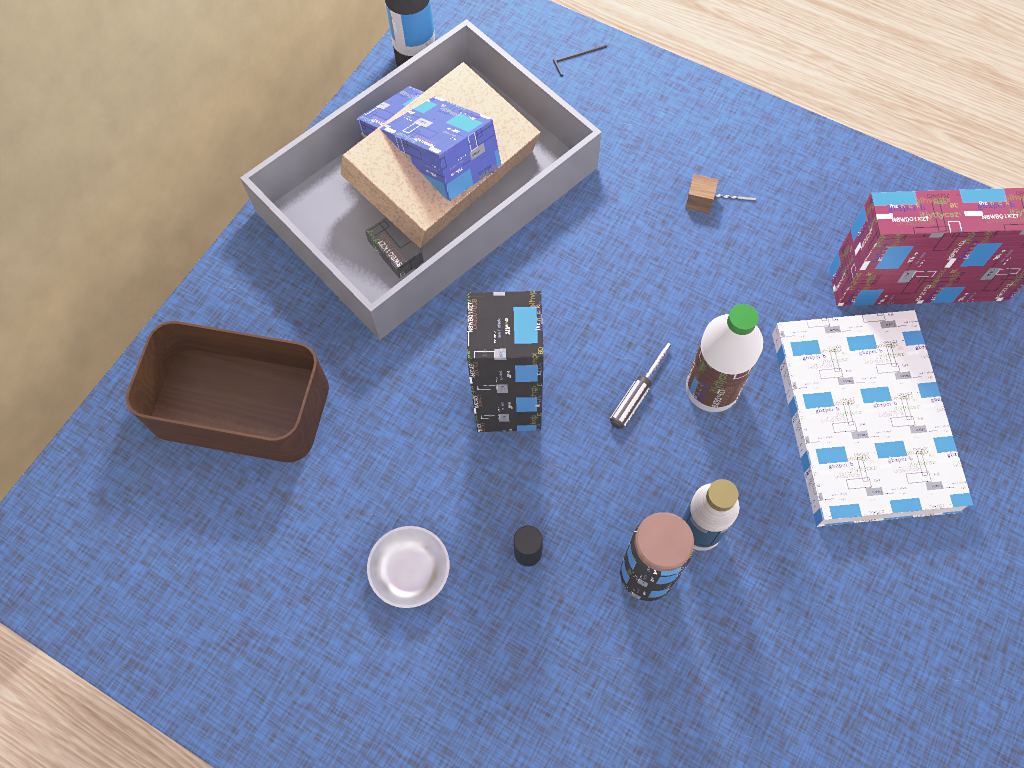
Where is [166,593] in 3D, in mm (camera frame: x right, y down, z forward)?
(-385, 233, 1063)

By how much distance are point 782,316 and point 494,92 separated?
47.4cm

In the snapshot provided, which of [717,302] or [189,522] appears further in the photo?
[717,302]

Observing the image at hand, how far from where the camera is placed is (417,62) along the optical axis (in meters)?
1.275

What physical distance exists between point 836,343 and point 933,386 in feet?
0.393

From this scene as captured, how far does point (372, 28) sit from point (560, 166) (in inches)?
24.17

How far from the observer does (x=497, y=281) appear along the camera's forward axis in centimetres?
121.8

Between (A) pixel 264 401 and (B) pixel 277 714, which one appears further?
(A) pixel 264 401

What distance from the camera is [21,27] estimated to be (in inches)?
39.44

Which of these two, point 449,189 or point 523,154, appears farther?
point 523,154

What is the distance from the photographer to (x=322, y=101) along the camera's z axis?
1.593m

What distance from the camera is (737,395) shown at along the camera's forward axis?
1116 millimetres

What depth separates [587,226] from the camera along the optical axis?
49.17 inches

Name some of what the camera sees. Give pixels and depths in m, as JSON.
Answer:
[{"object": "box", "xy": [394, 247], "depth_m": 1.206}, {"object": "block", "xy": [701, 193], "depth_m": 1.228}]

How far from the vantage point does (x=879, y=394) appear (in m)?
1.115

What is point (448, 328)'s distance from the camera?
119.2 cm

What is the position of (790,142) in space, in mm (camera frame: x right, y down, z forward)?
(379, -328, 1298)

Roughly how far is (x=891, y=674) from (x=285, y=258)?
87.0 centimetres
